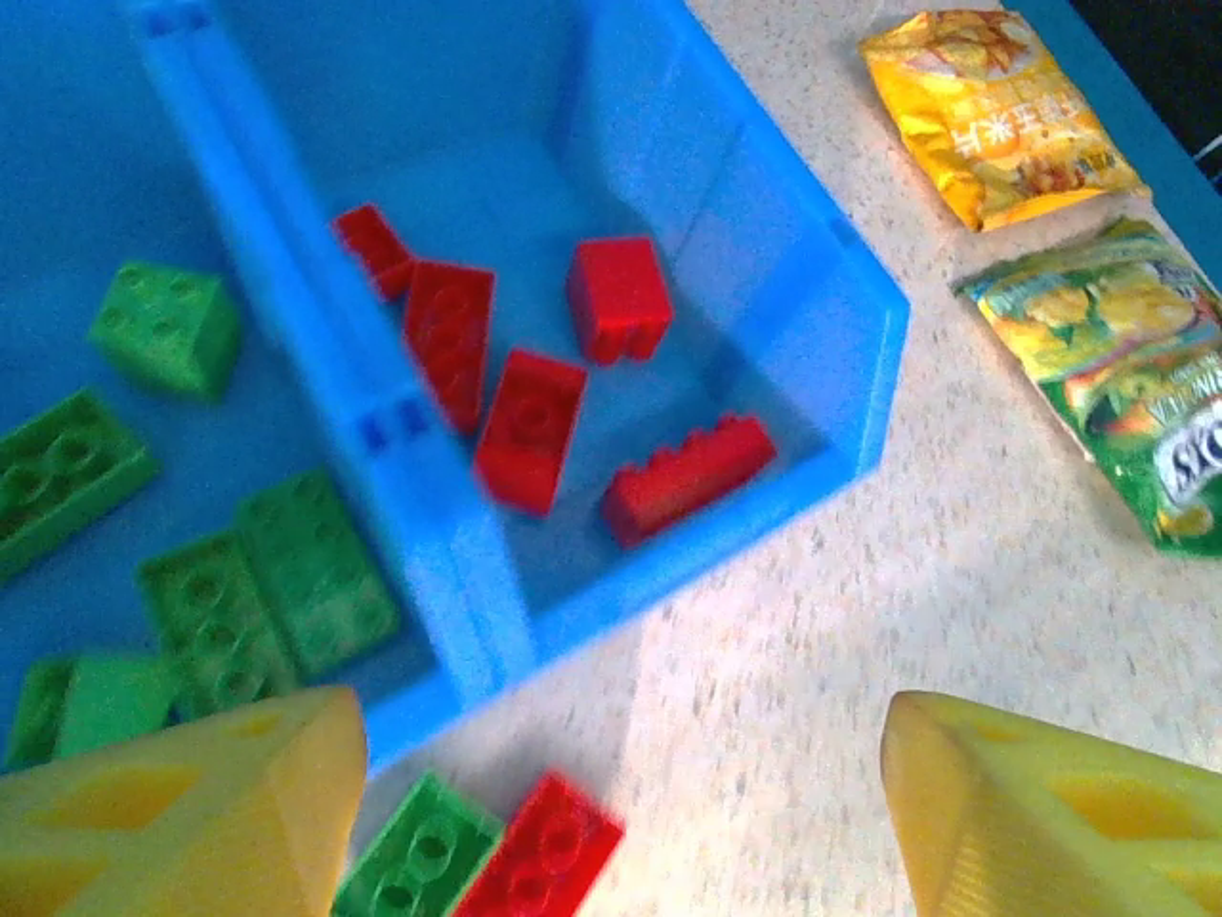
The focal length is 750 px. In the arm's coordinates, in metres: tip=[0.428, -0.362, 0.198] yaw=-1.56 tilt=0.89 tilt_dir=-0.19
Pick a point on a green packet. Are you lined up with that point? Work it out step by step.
Green packet: pixel (1117, 373)
Where the gripper would land, going straight down: (495, 753)
Gap right in the image ≈ 0.273 m
Gap up in the image ≈ 0.168 m
Image right, in the arm's axes = (cos(yaw), sin(yaw)) = (cos(-1.56), sin(-1.56)) = (0.011, -1.000)
Image up, in the arm's axes = (-sin(yaw), cos(yaw)) = (1.000, 0.011)
Move = gap right × image right + gap up × image up = 0.273 × (0.011, -1.000) + 0.168 × (1.000, 0.011) = (0.171, -0.271) m
Target = tip + move = (0.428, -0.362) + (0.171, -0.271) = (0.599, -0.633) m
Distance to move = √(0.171² + (-0.271)²) = 0.320 m
Lined up (within 0.02 m)? 0.320 ≥ 0.02, so no
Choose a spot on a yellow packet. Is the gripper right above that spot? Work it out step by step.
Yellow packet: pixel (991, 115)
Where the gripper would land, going straight down: (495, 753)
Gap right in the image ≈ 0.242 m
Gap up in the image ≈ 0.324 m
Image right, in the arm's axes = (cos(yaw), sin(yaw)) = (cos(-1.56), sin(-1.56)) = (0.011, -1.000)
Image up, in the arm's axes = (-sin(yaw), cos(yaw)) = (1.000, 0.011)
Move = gap right × image right + gap up × image up = 0.242 × (0.011, -1.000) + 0.324 × (1.000, 0.011) = (0.327, -0.238) m
Target = tip + move = (0.428, -0.362) + (0.327, -0.238) = (0.755, -0.600) m
Distance to move = √(0.327² + (-0.238)²) = 0.404 m
Lined up (within 0.02 m)? 0.404 ≥ 0.02, so no
